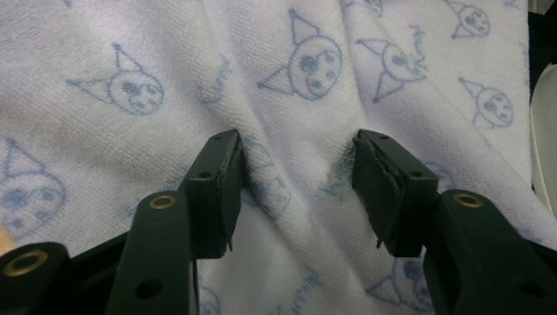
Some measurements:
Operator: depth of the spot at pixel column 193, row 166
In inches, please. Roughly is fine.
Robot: It's roughly 3 inches from the lens.
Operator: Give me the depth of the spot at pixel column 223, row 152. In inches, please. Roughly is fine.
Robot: About 4 inches from the camera.
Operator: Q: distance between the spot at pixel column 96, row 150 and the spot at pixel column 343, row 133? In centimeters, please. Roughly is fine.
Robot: About 9 centimeters.
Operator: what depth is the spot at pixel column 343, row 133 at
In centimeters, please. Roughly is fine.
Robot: It's about 11 centimeters away.
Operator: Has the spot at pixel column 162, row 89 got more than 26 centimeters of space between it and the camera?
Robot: nope
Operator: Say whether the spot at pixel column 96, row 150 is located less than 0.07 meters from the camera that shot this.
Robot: nope
